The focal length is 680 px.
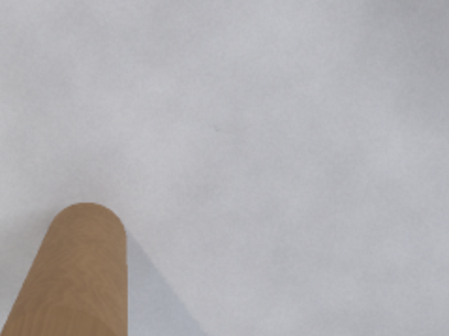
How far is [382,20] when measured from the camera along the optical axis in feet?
0.675

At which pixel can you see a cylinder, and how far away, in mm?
[68, 327], 116 mm

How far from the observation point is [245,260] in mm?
211

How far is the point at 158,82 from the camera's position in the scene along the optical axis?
199 mm

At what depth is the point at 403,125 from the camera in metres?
0.212
